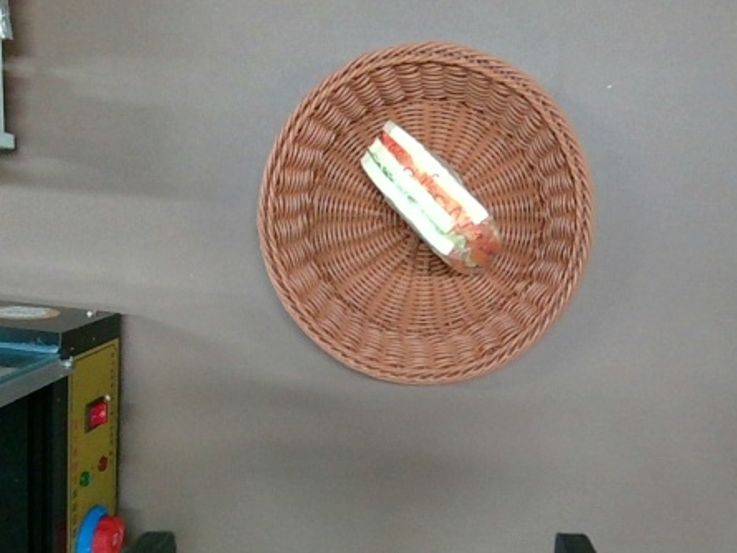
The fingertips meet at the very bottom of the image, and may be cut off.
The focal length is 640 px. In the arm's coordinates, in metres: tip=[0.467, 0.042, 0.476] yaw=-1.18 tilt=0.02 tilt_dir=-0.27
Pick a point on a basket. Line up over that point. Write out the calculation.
Basket: at (315, 298)
Where the gripper would land: (397, 320)
Offset right in the picture ≈ -0.075 m
Offset up in the picture ≈ 0.025 m
Picture right, in the arm's axes = (cos(yaw), sin(yaw)) = (cos(-1.18), sin(-1.18)) = (0.381, -0.925)
Picture up, in the arm's axes = (-sin(yaw), cos(yaw)) = (0.925, 0.381)
Move = offset right × picture right + offset up × picture up = -0.075 × (0.381, -0.925) + 0.025 × (0.925, 0.381) = (-0.005, 0.079) m
New position = tip + move = (0.467, 0.042) + (-0.005, 0.079) = (0.462, 0.121) m
Length of the move = √((-0.005)² + 0.079²) = 0.079 m
Lined up already (within 0.02 m)? 0.079 ≥ 0.02, so no
